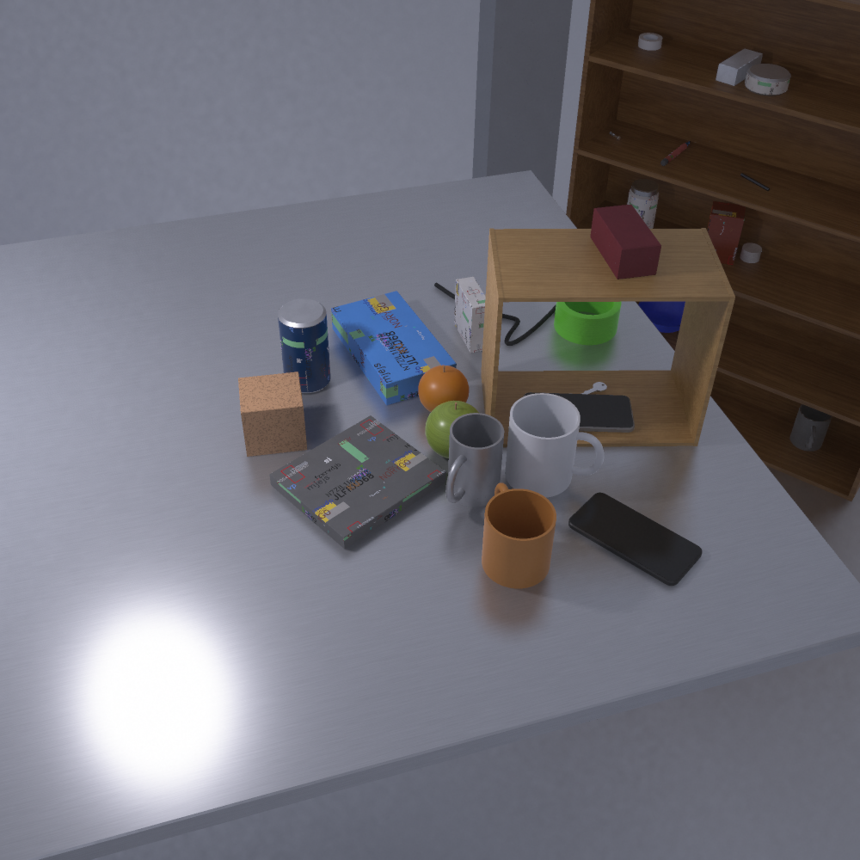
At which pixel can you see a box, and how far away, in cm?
[389, 344], 147.9 cm

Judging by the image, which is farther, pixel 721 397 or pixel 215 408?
pixel 721 397

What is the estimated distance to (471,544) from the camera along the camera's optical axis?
1.248 m

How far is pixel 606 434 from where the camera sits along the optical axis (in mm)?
1391

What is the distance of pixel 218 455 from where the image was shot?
1359 millimetres

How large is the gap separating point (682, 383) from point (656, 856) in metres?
0.887

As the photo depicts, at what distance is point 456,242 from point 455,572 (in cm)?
73.1

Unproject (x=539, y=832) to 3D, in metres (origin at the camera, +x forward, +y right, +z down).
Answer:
(1.825, 0.194, 0.715)

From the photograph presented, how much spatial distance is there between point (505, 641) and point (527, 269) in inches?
17.72

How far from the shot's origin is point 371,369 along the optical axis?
1.450m

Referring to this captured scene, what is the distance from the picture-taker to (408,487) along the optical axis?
4.234 feet

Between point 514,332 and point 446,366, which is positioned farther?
point 514,332

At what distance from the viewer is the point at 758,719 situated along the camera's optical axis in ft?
6.569

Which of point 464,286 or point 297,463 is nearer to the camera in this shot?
point 297,463

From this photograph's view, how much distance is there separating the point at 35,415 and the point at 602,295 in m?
0.783

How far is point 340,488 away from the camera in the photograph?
4.226 ft

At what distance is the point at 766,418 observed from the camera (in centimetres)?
265.0

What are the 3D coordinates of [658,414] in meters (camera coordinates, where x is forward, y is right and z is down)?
(1.424, 0.316, -0.022)
